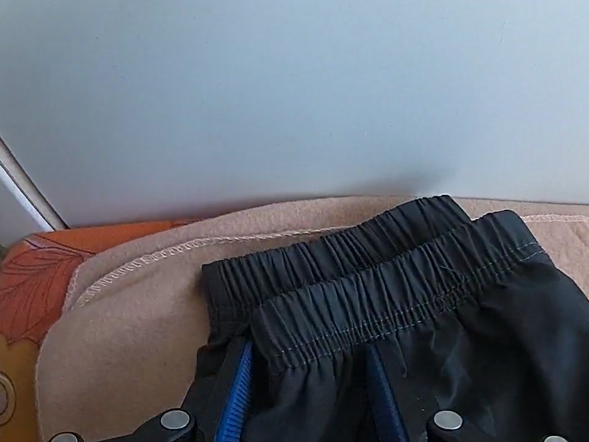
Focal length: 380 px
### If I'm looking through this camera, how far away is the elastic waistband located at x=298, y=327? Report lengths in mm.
I'd estimate 104 millimetres.

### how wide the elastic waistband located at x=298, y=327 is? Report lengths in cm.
2.1 centimetres wide.

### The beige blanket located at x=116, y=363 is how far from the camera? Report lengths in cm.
About 10.8 centimetres from the camera.

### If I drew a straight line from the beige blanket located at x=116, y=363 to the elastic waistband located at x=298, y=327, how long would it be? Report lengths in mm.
Roughly 61 millimetres.

